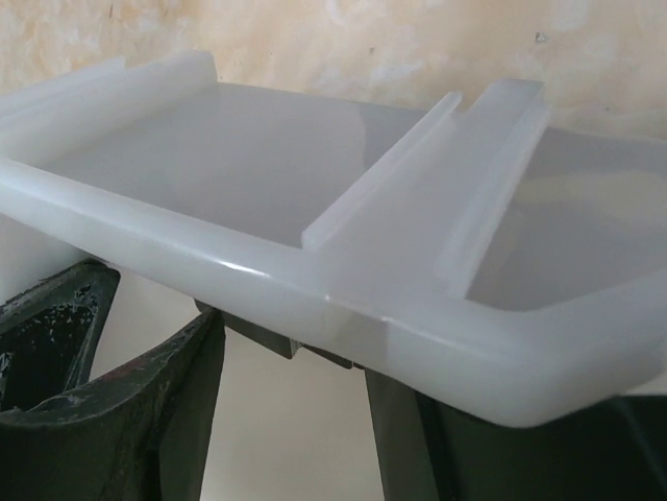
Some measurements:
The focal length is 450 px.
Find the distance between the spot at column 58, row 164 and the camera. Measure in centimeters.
10.6

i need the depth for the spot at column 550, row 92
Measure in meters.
0.154

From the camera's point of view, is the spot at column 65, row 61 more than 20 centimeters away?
Yes.

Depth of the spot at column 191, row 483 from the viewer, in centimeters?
10.4

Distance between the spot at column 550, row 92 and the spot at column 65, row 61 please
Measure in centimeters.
31.6

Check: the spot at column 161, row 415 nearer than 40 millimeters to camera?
No.

